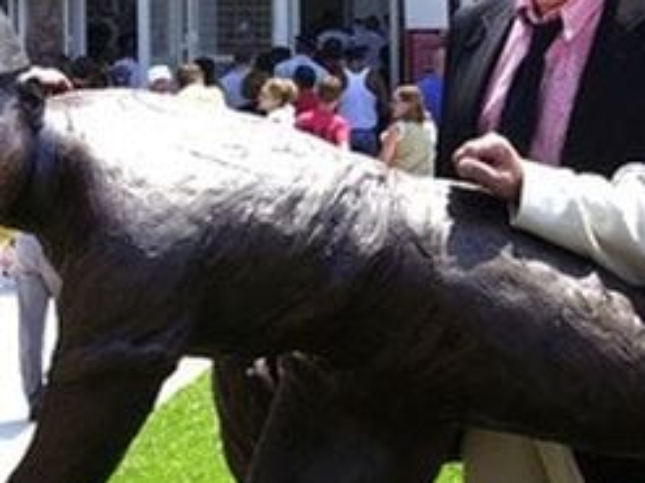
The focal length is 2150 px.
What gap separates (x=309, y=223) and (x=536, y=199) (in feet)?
1.29

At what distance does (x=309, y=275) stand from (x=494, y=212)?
38 cm

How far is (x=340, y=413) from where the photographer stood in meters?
3.24

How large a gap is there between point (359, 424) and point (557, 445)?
417 mm

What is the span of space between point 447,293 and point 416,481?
0.34 metres

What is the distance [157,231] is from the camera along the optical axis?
9.40 feet

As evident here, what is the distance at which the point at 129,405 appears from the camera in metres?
2.87

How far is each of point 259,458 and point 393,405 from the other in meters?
0.26

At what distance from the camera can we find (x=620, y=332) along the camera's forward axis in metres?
3.19

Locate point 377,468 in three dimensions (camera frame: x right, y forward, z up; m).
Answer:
(0.08, 3.23, -0.34)

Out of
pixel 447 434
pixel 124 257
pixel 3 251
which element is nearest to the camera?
pixel 124 257

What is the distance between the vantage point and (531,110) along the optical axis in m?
3.59

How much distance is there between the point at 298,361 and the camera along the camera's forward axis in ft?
10.7

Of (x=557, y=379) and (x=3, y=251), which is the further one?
(x=3, y=251)

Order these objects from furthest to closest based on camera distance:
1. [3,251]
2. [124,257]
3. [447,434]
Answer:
[3,251]
[447,434]
[124,257]

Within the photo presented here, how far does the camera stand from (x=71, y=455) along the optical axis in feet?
9.42

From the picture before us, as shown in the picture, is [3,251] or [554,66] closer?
[554,66]

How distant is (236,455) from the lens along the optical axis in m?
3.70

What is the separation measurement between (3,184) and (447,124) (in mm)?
1123

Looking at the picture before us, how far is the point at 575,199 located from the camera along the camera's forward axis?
3.24m

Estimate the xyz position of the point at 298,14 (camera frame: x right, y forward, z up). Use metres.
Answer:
(-0.21, 18.88, 2.00)

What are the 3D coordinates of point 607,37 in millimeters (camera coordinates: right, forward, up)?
(466, 3510, 333)
